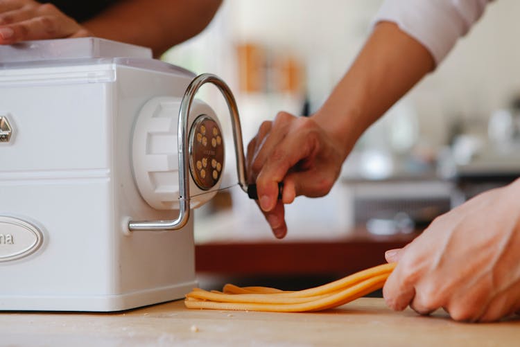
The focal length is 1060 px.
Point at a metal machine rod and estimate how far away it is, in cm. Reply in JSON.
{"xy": [185, 152], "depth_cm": 104.9}
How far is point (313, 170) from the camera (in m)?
1.239
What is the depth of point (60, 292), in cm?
108.5
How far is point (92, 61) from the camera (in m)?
1.086
